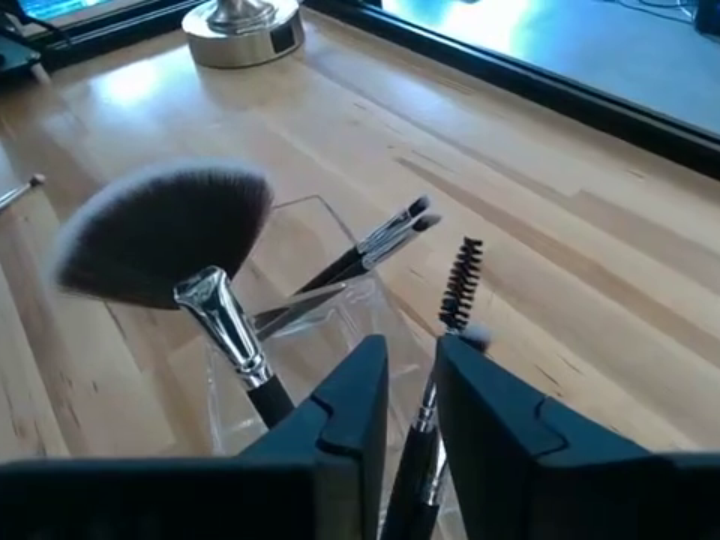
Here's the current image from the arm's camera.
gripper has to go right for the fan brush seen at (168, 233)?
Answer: no
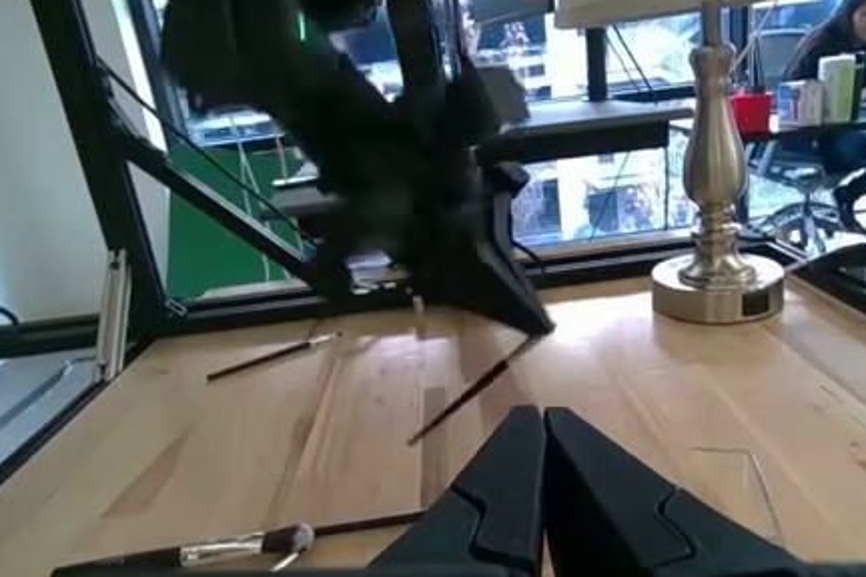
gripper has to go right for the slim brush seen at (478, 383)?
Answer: no
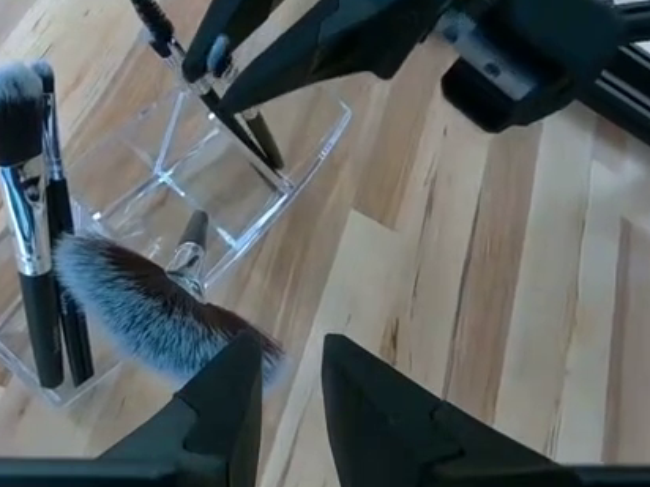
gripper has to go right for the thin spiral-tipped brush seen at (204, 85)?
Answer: no
